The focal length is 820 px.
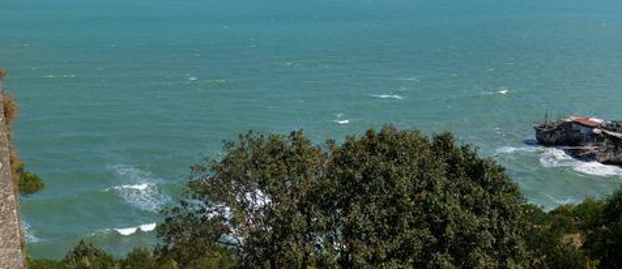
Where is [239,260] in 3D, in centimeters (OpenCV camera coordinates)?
(-148, 261, 1688)

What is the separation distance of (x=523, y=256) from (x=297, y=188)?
4.91 metres

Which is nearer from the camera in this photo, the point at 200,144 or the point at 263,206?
the point at 263,206

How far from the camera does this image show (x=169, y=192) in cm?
4946

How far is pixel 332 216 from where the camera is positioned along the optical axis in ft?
53.9

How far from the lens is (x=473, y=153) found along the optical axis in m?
18.2

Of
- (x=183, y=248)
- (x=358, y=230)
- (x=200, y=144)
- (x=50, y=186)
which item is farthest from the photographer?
(x=200, y=144)

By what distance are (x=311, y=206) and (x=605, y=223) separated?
41.3 ft

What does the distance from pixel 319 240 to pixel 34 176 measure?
37.0 meters

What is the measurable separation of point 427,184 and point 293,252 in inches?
122

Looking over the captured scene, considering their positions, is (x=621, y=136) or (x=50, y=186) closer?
(x=50, y=186)

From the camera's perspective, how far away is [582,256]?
80.3 feet

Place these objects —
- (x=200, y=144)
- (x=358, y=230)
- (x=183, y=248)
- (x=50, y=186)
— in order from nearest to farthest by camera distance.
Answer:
1. (x=358, y=230)
2. (x=183, y=248)
3. (x=50, y=186)
4. (x=200, y=144)

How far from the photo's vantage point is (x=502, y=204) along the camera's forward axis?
673 inches

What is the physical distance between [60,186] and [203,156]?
9.95 metres

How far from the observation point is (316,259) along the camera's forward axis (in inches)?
616

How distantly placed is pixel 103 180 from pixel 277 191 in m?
36.1

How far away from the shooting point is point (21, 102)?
69.5 metres

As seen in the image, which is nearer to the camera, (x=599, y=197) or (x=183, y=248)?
(x=183, y=248)

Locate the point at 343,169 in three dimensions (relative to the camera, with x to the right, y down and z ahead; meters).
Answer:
(0.62, 0.70, 16.71)

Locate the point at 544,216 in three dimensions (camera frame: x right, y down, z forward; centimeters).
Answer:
(757, 268, 2792)

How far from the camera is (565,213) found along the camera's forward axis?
116 ft

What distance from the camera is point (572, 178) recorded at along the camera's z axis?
60.4 m
